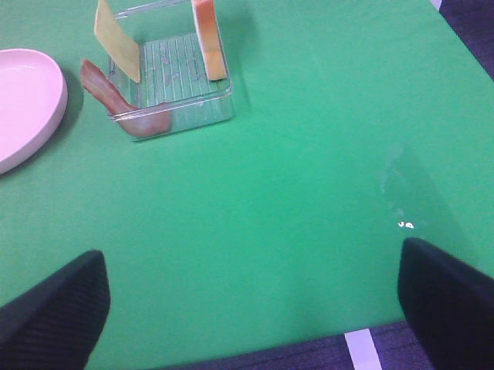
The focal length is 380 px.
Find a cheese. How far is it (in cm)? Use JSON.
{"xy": [204, 15], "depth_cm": 39.0}
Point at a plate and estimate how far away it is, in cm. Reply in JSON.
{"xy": [33, 85], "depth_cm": 49.9}
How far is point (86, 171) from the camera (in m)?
0.418
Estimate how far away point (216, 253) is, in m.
0.347
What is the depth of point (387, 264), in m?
0.322
